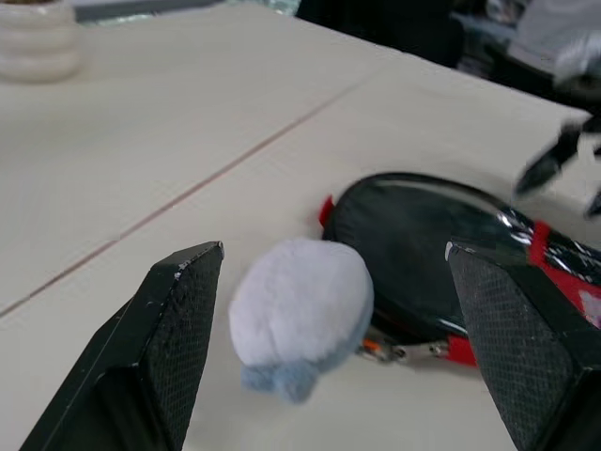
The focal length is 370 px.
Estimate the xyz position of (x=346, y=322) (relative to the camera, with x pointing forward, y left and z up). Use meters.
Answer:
(0.166, -0.020, -0.042)

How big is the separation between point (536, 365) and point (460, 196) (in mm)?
286

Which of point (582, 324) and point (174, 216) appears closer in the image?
point (582, 324)

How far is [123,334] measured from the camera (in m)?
0.062

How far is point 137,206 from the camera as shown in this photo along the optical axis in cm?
27.1

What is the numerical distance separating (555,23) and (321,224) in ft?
3.229

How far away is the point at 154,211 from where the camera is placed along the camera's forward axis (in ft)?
0.881

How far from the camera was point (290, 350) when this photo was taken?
155 millimetres

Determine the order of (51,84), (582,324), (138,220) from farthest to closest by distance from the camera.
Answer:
(51,84) → (138,220) → (582,324)

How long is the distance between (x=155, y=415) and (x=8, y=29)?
17.20 inches

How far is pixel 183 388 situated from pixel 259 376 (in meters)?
0.091

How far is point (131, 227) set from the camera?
0.255 m

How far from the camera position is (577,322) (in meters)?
0.062

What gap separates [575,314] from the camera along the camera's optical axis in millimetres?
64

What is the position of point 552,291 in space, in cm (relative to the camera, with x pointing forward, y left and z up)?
(6.9, -4.7, -1.2)

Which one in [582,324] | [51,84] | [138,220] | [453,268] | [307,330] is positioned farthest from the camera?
[51,84]

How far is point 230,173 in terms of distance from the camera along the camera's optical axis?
315 mm

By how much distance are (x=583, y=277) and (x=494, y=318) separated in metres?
0.262

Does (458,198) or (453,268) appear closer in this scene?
(453,268)

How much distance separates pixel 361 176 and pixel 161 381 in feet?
0.986

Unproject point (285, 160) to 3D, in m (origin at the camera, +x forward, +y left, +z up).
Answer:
(0.342, 0.015, 0.063)

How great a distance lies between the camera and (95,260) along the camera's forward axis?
23.1 cm

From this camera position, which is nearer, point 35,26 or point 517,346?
point 517,346
